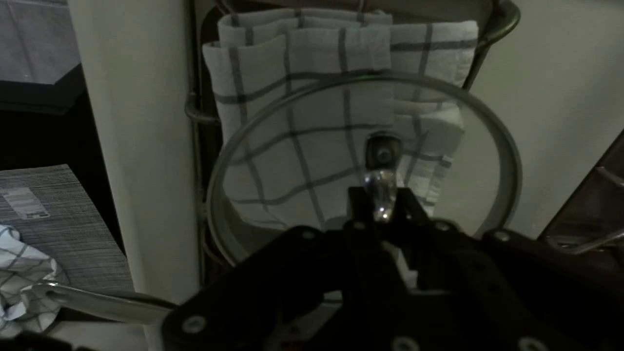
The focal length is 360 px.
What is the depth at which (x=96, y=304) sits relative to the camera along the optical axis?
0.871 ft

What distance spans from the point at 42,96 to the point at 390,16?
522 mm

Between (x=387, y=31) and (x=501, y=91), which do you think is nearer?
(x=387, y=31)

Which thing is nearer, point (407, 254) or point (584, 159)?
point (407, 254)

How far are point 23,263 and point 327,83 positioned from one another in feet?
2.250

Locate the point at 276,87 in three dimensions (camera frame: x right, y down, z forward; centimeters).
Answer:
(-2.3, -5.5, 21.7)

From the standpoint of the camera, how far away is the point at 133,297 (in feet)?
0.912

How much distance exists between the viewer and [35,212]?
22.43 inches

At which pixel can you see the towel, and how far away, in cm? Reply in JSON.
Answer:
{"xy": [307, 53], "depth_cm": 21.2}

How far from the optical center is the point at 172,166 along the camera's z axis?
0.327 metres

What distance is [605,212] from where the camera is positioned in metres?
0.395

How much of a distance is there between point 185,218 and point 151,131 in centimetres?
10.5

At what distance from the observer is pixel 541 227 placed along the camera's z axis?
0.403 metres

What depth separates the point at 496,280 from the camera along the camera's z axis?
0.092 metres

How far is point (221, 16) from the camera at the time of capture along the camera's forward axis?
0.250 m

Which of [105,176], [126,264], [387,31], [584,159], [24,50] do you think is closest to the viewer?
[387,31]

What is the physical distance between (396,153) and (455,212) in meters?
0.252

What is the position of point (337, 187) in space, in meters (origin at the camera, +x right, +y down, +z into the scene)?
(0.017, 0.007, 0.259)
